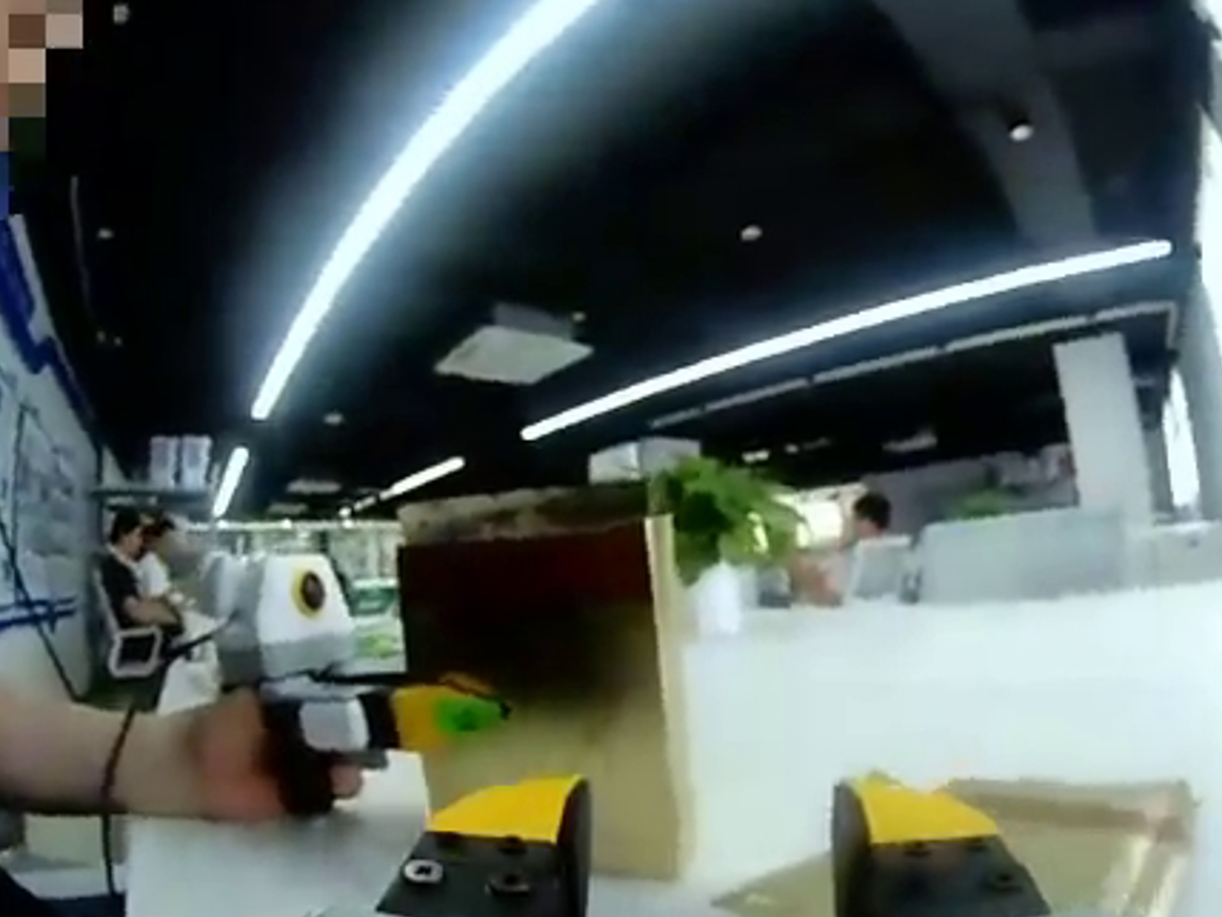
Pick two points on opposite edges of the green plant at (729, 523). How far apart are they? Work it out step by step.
True size ≈ 17.7 cm
Endpoints: (715, 460), (739, 563)
Size in pixels = √((739 − 715)² + (563 − 460)²) = 106 px
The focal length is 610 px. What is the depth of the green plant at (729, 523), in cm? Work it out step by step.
Depth = focal length × true size / size in pixels = 610 × 17.7 / 106 = 101.9 cm
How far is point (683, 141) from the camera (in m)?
2.576
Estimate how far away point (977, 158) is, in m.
2.656
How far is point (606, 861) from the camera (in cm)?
23.6
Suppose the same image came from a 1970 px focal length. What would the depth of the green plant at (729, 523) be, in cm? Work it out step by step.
Depth = focal length × true size / size in pixels = 1970 × 17.7 / 106 = 329.0 cm
